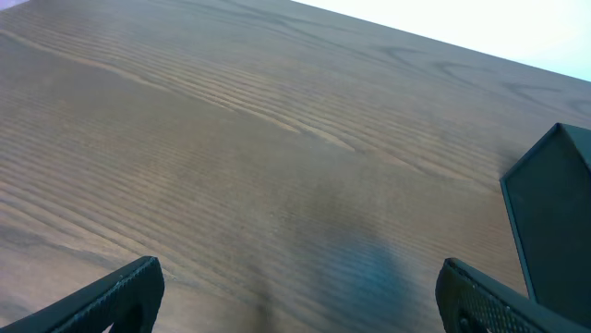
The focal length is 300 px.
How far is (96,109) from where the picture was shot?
31.1 centimetres

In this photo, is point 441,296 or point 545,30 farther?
point 545,30

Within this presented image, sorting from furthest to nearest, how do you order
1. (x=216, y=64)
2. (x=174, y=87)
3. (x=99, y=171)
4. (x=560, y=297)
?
(x=216, y=64) → (x=174, y=87) → (x=99, y=171) → (x=560, y=297)

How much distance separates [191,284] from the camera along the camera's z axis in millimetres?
209

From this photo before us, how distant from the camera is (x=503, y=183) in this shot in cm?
30.7

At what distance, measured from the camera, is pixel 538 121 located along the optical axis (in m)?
0.401

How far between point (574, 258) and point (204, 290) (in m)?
0.255

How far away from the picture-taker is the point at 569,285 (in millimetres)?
201

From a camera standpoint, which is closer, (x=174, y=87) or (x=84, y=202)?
(x=84, y=202)

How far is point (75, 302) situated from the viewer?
0.210 feet

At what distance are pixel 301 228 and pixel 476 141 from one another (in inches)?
9.76

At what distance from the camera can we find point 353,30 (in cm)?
51.4

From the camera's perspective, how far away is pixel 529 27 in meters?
0.492

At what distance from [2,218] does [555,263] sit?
41.1 centimetres

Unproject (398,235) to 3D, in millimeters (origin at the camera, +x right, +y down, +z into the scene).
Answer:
(86, 58, 256)

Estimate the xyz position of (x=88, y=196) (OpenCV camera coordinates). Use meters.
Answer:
(-0.172, 0.024, 0.244)

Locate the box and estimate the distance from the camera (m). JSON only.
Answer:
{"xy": [559, 222], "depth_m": 0.224}

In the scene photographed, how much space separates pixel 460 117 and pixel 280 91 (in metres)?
0.234
